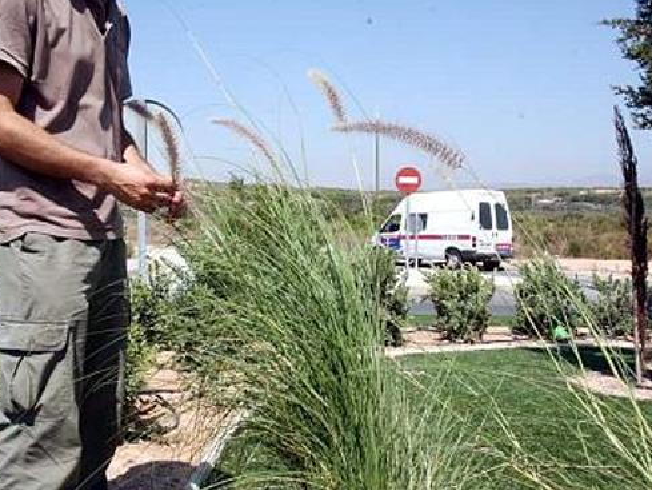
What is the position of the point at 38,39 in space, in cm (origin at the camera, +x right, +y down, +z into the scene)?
(-77, -55, 229)

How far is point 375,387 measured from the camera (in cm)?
226

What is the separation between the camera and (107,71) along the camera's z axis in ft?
8.35

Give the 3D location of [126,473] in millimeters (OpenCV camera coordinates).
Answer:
(-940, 1075, 4093)

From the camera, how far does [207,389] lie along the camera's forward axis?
2.75 meters

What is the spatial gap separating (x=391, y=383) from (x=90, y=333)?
84 centimetres

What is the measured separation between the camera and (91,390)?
2.51m

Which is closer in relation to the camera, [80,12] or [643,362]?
[80,12]

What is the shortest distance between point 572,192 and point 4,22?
12.3 ft

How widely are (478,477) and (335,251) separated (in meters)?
0.70

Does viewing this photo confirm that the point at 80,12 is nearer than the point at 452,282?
Yes

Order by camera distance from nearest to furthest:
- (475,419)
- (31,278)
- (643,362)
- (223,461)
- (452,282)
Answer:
(31,278)
(223,461)
(475,419)
(643,362)
(452,282)

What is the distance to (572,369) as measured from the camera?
3107 mm

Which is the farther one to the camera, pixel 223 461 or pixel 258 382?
pixel 223 461

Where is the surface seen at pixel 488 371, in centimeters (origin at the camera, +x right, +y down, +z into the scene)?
(66, 52, 374)

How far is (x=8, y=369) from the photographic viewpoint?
2.26 meters

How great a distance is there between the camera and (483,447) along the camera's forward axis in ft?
8.25

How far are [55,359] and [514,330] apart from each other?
9.60 m

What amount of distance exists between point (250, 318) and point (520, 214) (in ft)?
2.53

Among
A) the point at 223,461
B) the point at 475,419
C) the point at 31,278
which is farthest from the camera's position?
the point at 475,419

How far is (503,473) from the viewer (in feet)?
8.59

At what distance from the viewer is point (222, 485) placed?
240 cm

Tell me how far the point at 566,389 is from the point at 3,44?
68.6 inches
